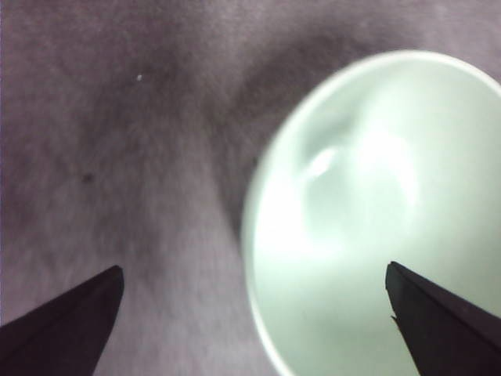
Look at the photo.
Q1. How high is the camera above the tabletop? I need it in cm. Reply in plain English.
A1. The camera is at 16.4 cm.

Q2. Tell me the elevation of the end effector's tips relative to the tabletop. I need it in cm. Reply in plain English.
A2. The drop is 4.8 cm.

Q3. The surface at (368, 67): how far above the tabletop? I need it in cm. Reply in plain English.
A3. Its height is 5.5 cm.

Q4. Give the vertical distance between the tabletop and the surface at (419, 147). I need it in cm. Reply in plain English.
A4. It's 1.6 cm up.

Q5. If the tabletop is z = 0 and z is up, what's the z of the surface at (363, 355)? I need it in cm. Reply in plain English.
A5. It's 1.9 cm up.

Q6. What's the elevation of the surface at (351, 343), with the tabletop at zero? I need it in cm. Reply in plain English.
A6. It's 1.5 cm up.

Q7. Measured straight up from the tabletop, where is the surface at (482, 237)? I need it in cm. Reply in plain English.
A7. It's 2.9 cm up.

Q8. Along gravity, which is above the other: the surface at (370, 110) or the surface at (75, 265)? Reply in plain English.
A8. The surface at (370, 110) is higher.

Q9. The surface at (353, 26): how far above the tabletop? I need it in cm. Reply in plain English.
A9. Its height is 0.0 cm.

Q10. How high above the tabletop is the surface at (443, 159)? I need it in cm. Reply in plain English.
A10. Its height is 2.2 cm.

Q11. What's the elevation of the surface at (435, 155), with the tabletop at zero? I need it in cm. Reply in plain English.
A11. It's 2.0 cm up.

